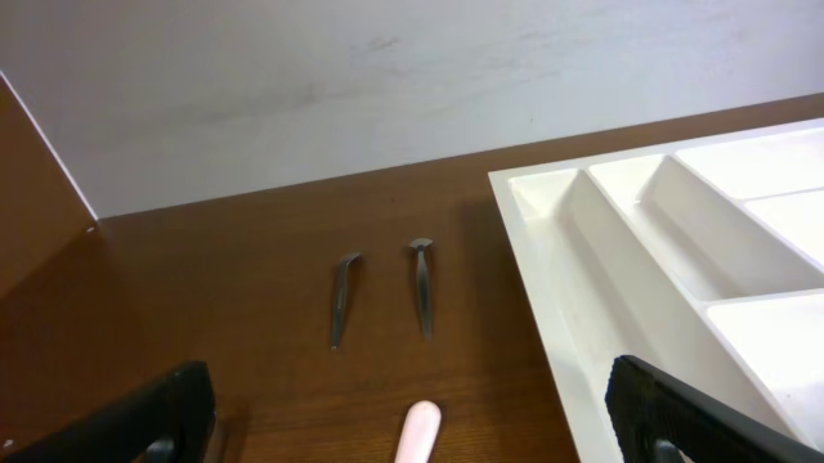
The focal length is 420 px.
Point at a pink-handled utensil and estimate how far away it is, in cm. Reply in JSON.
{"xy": [421, 423], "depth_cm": 25.7}
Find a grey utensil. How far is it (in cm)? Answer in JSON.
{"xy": [419, 245], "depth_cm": 43.0}
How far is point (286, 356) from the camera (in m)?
0.34
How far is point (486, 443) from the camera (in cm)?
24.7
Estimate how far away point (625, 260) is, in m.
0.32
